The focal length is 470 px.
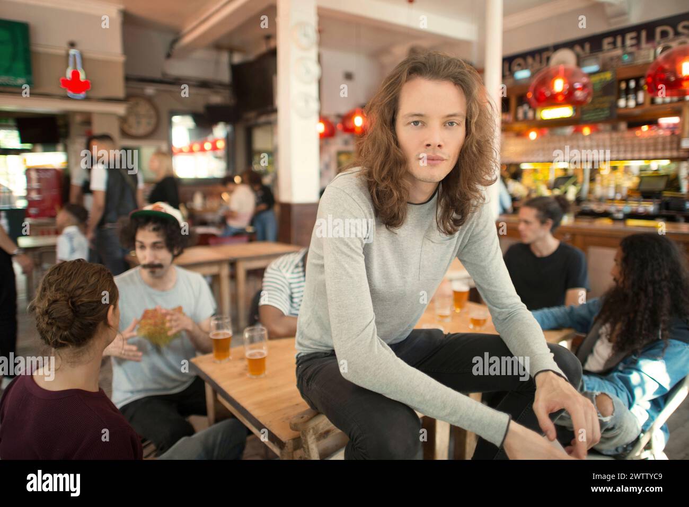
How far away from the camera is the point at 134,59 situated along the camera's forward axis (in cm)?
746

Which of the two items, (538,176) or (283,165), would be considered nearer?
(283,165)

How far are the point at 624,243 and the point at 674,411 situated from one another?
0.60m

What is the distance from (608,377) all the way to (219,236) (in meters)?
5.17

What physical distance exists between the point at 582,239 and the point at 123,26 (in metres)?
7.00

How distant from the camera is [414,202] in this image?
1.16 meters

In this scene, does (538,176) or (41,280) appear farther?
(538,176)

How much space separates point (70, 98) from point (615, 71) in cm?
653

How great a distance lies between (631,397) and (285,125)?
3.74 meters

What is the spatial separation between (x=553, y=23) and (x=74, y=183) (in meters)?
5.91

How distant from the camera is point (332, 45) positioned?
809cm

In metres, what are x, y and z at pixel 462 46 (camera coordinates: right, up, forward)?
(1.76, 3.08, 7.05)

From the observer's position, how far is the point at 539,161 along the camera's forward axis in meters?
6.79

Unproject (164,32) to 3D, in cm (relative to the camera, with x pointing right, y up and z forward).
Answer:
(-287, 354, 757)

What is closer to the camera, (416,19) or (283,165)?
(283,165)

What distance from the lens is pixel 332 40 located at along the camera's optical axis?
7.79 m

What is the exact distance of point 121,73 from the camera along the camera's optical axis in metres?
6.13

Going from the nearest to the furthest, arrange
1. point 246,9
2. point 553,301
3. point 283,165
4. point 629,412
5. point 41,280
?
point 41,280 → point 629,412 → point 553,301 → point 283,165 → point 246,9

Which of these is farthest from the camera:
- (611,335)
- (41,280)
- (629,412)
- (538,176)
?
(538,176)

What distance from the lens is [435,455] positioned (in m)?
1.53

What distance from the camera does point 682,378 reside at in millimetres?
1493

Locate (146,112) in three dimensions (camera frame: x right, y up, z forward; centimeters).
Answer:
(-328, 233, 783)

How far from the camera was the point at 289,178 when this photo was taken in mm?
4582
